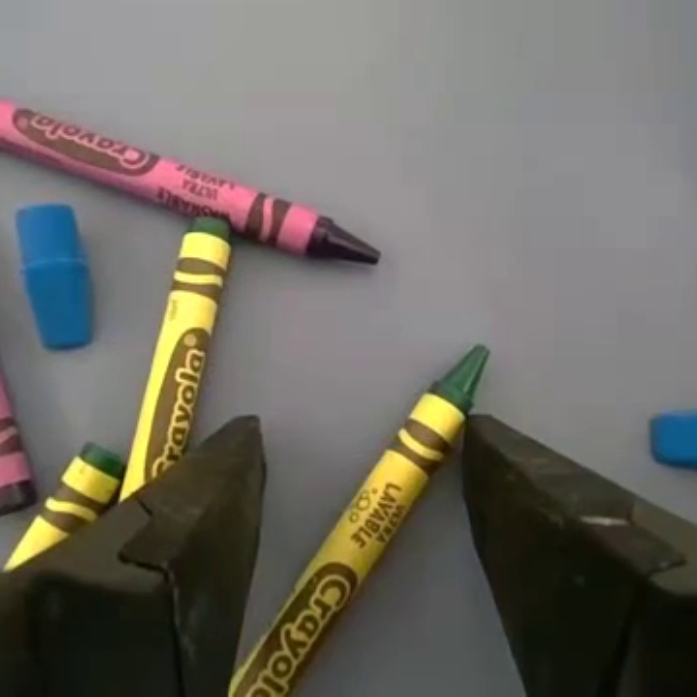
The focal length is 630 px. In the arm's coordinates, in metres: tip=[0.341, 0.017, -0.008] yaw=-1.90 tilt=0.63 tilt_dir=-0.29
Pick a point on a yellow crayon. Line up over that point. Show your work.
Yellow crayon: at (333, 562)
Spot straight below the gripper: (365, 453)
Gap right in the image ≈ -0.006 m
Gap up in the image ≈ -0.018 m
Image right, in the arm's axes = (cos(yaw), sin(yaw)) = (cos(-1.90), sin(-1.90)) = (-0.323, -0.946)
Image up, in the arm's axes = (-sin(yaw), cos(yaw)) = (0.946, -0.323)
Move = gap right × image right + gap up × image up = -0.006 × (-0.323, -0.946) + (-0.018) × (0.946, -0.323) = (-0.015, 0.011) m
Goal = tip + move = (0.341, 0.017) + (-0.015, 0.011) = (0.326, 0.028) m
Distance to move = √((-0.015)² + 0.011²) = 0.019 m
Already lined up (within 0.02 m)? 0.019 < 0.02, so yes
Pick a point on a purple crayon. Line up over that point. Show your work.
Purple crayon: at (2, 483)
Spot straight below the gripper: (365, 453)
Gap right in the image ≈ -0.059 m
Gap up in the image ≈ -0.006 m
Image right, in the arm's axes = (cos(yaw), sin(yaw)) = (cos(-1.90), sin(-1.90)) = (-0.323, -0.946)
Image up, in the arm's axes = (-sin(yaw), cos(yaw)) = (0.946, -0.323)
Move = gap right × image right + gap up × image up = -0.059 × (-0.323, -0.946) + (-0.006) × (0.946, -0.323) = (0.013, 0.058) m
Goal = tip + move = (0.341, 0.017) + (0.013, 0.058) = (0.354, 0.075) m
Distance to move = √(0.013² + 0.058²) = 0.059 m
Already lined up (within 0.02 m)? 0.059 ≥ 0.02, so no
